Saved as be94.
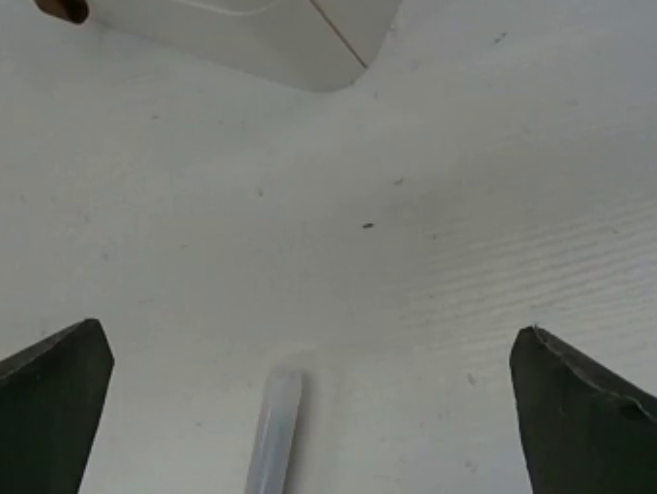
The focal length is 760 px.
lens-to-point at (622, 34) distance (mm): 288
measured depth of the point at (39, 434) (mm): 117
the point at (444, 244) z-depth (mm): 298
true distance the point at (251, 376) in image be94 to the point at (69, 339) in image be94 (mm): 189
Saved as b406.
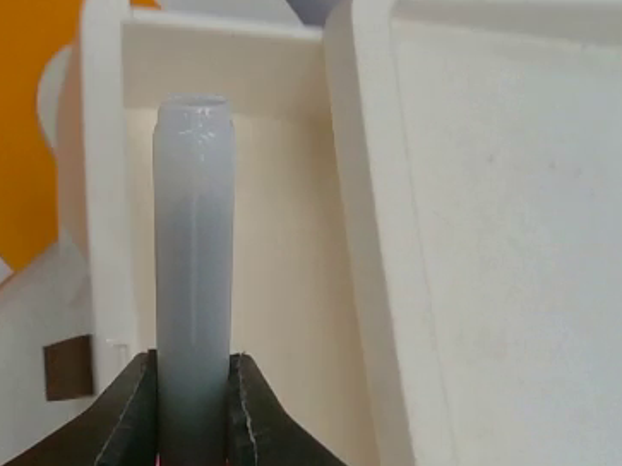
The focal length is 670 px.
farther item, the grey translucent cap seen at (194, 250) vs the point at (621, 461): point at (621, 461)
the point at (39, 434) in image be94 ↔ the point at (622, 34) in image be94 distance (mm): 256
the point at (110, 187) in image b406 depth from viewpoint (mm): 207
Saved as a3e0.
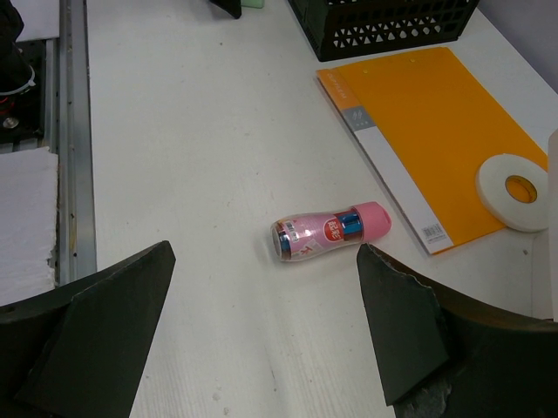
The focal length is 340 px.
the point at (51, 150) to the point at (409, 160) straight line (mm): 467
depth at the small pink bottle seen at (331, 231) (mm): 359
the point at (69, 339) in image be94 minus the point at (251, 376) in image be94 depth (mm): -185
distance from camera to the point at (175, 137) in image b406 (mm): 107
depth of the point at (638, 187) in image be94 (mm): 276
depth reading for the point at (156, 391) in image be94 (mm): 332
